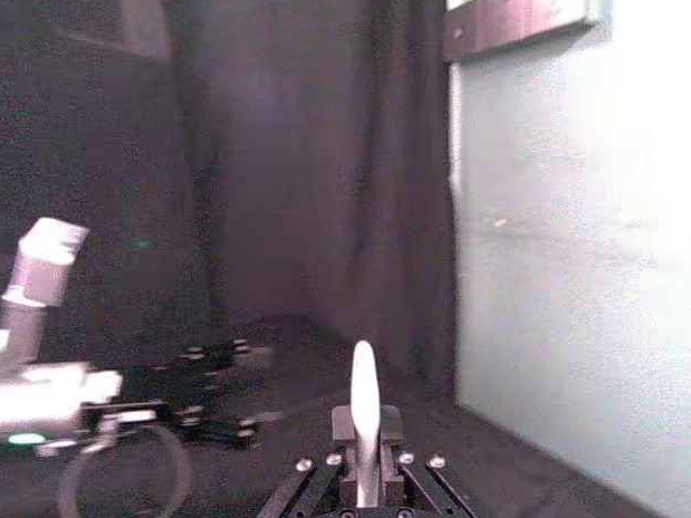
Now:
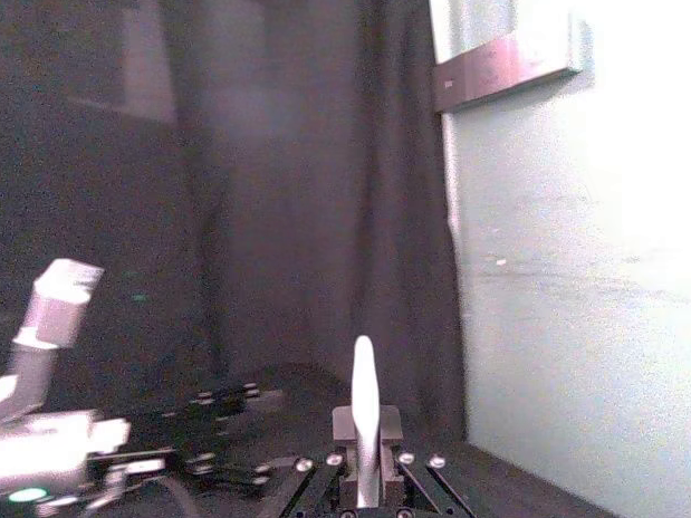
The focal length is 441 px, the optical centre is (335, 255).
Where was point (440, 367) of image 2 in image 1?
[433, 323]
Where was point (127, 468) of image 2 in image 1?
[120, 417]
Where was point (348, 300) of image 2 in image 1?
[345, 254]
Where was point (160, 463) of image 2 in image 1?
[151, 414]
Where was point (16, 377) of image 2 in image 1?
[8, 332]
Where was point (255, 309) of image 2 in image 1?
[252, 260]
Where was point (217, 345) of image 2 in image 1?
[214, 294]
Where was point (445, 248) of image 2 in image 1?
[445, 205]
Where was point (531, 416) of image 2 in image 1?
[518, 373]
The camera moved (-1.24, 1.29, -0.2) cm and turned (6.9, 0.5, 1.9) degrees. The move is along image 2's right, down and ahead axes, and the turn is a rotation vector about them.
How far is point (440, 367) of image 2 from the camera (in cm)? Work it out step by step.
In image 1: (433, 323)
Lens distortion: small
Corrected for the turn = (433, 323) rotated by (-6.9, -0.5, -1.9) degrees = (435, 375)
Shift in y = 375 - 367 = 8 px, too small to triangulate
Depth by eye ≈ 86.8 cm
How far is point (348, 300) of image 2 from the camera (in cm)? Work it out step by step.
In image 1: (345, 254)
Lens distortion: small
Corrected for the turn = (345, 254) rotated by (-6.9, -0.5, -1.9) degrees = (342, 307)
Shift in y = 307 - 300 = 7 px, too small to triangulate
Depth by eye ≈ 86.9 cm
